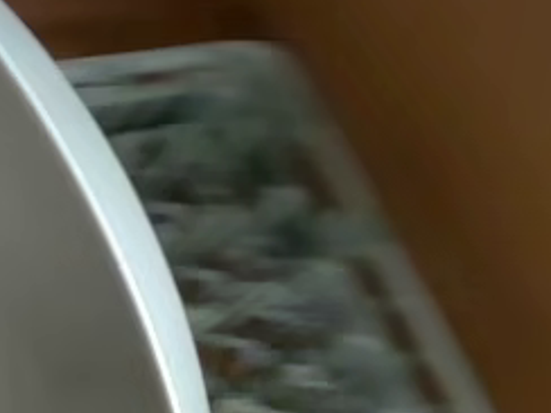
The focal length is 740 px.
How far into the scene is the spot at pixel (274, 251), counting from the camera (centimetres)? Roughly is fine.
47 cm
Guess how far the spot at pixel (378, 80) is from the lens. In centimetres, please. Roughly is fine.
60 cm
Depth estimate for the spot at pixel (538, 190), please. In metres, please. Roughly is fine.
0.51 m
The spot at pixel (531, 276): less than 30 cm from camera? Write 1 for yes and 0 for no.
0
